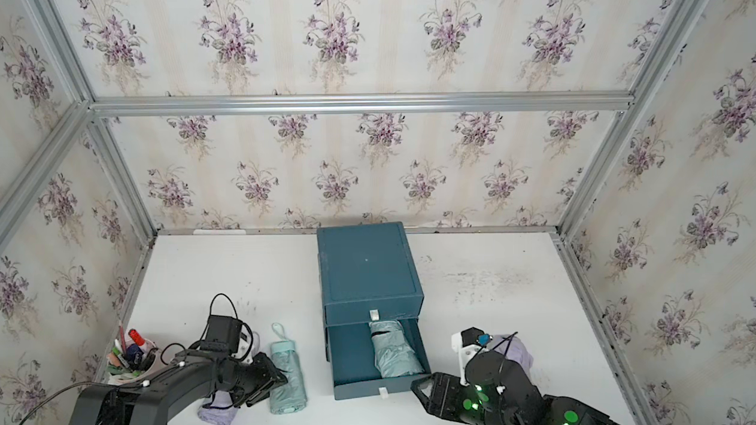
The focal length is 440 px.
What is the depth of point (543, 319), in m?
1.051
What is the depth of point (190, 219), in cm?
123.8
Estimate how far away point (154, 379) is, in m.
0.547
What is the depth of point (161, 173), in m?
1.127
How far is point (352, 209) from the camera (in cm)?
122.3
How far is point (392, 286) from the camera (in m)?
0.826
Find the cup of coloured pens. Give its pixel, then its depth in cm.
(128, 349), 87.9 cm
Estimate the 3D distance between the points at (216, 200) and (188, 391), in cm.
71.3
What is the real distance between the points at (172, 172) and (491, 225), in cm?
89.1
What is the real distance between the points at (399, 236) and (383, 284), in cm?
13.4
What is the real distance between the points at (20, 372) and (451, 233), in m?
1.046
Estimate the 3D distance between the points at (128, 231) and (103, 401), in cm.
81.2
